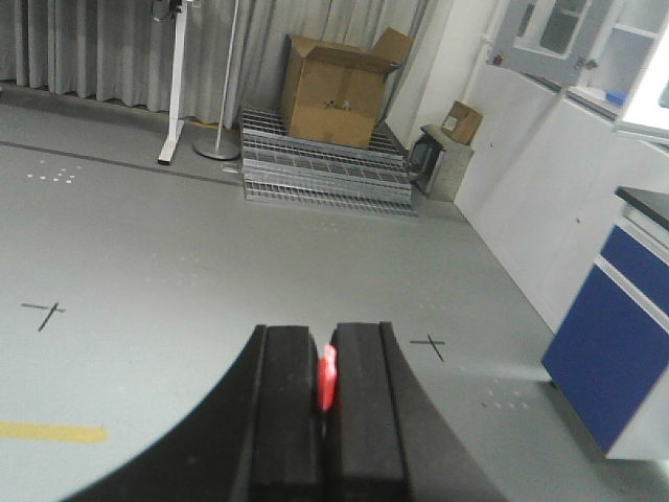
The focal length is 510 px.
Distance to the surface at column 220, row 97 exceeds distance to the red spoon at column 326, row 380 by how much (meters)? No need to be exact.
3.1 m
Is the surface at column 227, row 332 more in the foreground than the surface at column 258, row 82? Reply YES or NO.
YES
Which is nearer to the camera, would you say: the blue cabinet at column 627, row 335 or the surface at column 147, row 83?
the blue cabinet at column 627, row 335
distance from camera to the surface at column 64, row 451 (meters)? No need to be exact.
1.2 m
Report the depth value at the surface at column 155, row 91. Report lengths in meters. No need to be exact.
3.2 m
